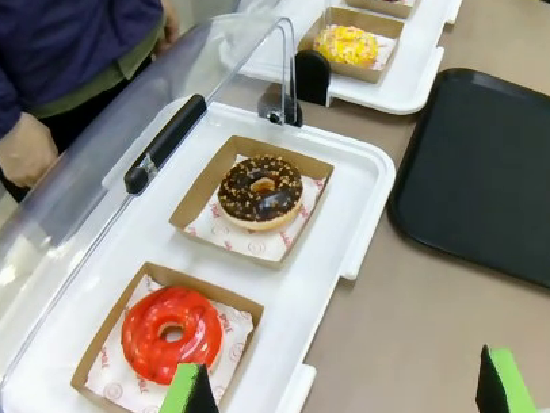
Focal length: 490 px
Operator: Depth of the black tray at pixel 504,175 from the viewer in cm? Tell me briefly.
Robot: I'd estimate 57.3 cm.
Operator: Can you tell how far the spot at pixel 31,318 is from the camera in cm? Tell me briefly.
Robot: Close to 27.7 cm.
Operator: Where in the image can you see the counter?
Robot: 416,350
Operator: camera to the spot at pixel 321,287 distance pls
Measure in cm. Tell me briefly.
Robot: 47.7 cm, roughly.
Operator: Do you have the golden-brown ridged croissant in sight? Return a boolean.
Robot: false
